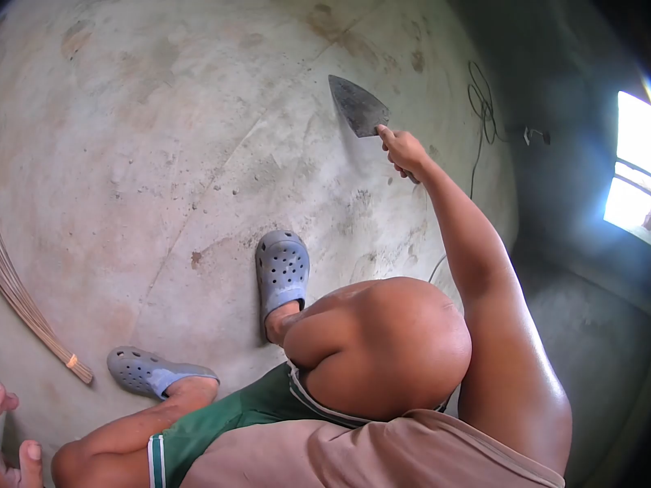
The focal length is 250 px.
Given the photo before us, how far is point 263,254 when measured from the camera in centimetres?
51.3

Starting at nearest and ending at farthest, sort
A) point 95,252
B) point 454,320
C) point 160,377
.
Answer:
point 454,320, point 95,252, point 160,377

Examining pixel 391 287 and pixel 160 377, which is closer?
pixel 391 287

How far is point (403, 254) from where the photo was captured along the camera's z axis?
2.813 feet

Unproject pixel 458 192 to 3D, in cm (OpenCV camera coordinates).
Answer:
(21.7, -8.5, 36.1)

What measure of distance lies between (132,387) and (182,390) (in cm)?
13.9

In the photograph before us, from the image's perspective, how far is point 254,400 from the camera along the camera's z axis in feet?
1.158

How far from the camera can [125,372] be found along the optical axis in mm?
354

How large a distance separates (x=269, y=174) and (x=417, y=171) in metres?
0.297

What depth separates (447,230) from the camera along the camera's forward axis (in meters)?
0.356

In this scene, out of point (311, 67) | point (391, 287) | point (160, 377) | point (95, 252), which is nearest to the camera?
point (391, 287)

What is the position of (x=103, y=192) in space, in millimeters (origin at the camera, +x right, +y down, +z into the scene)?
(-400, -102, 317)

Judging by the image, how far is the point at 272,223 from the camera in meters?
0.541

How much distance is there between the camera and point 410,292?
0.210 metres

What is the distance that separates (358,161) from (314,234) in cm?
22.3

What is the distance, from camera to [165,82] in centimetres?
32.1

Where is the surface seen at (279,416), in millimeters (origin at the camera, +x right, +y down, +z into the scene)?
(-60, 249, 294)

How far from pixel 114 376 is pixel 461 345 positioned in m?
0.648

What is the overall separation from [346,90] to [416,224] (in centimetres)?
52.0

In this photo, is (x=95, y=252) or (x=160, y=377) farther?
(x=160, y=377)

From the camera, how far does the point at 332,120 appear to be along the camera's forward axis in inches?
21.54

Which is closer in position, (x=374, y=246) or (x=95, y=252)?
(x=95, y=252)

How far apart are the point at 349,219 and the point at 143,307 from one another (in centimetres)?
55.0
